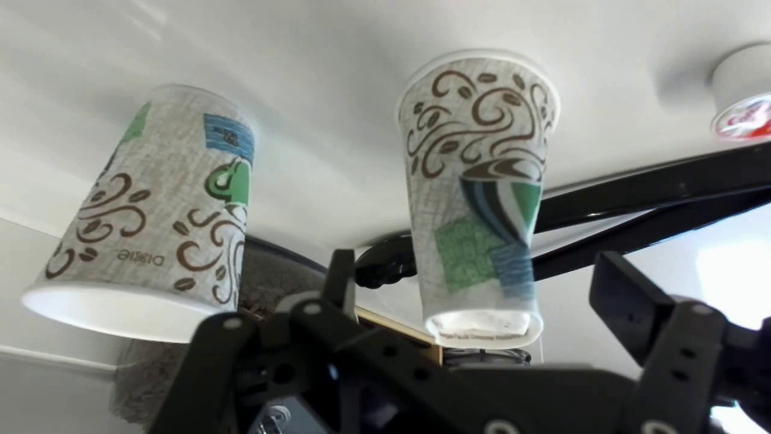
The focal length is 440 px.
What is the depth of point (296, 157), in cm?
27.7
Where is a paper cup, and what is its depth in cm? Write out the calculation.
Position in the image: (477, 112)
Opposite edges: (460, 347), (482, 51)
Span in the image = √((482 − 460)² + (347 − 51)²) = 297 px
Real span ≈ 13.0 cm
Distance = focal length × real span ÷ span in the image = 440 × 13.0 ÷ 297 = 19.3 cm
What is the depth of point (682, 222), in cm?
28.4
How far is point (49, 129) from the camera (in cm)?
27.0
